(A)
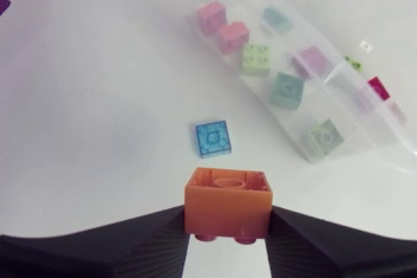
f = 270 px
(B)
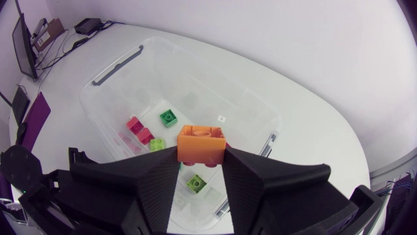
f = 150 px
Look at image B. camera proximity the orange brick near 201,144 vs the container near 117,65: the orange brick
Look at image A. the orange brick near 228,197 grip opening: 3cm
